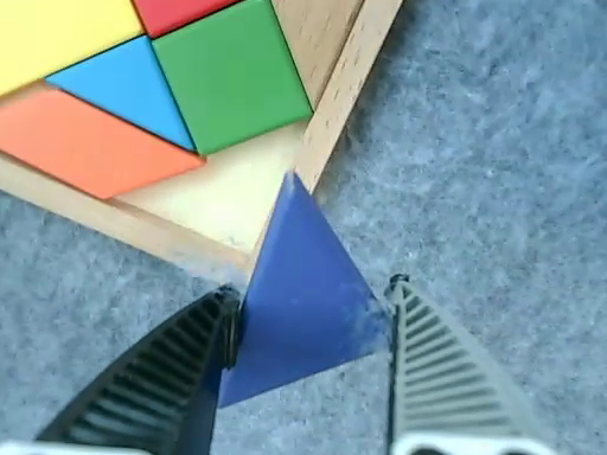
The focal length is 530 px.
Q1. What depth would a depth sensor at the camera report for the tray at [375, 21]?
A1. 14.4 cm

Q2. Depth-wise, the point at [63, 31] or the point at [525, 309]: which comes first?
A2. The point at [63, 31]

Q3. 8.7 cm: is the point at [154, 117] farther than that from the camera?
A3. Yes

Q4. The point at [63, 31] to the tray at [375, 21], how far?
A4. 8.8 cm

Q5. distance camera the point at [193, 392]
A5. 9.3 cm

